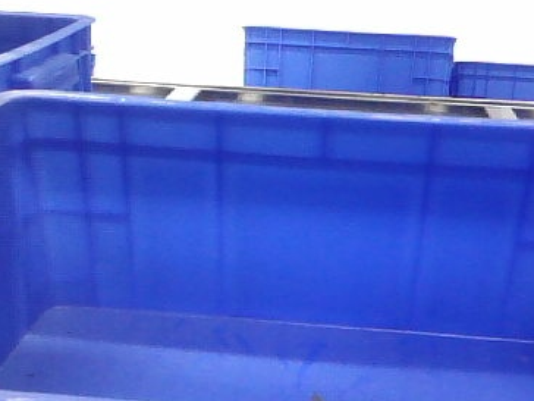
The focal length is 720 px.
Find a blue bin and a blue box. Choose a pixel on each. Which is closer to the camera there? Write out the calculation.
Blue bin: at (401, 63), depth ≈ 145.7 cm
Blue box: at (24, 55), depth ≈ 60.5 cm
Depths: 60.5 < 145.7
Closer to the camera: blue box
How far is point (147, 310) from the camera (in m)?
0.54
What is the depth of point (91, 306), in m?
0.54
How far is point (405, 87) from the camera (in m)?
1.47
